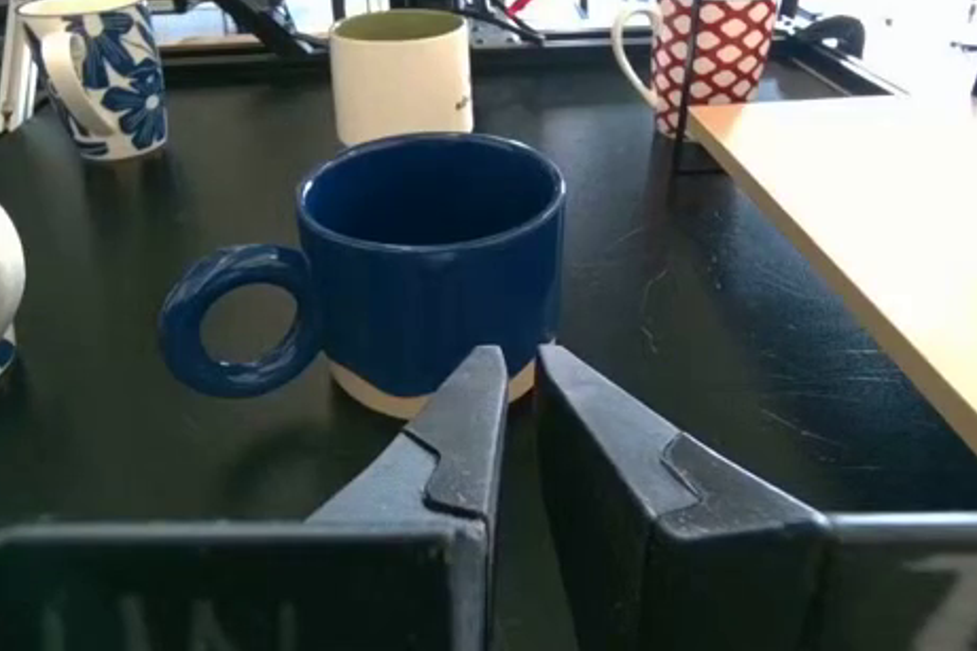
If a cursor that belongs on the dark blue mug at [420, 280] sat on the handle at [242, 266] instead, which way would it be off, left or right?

Left.

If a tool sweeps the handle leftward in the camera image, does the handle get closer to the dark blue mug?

No.

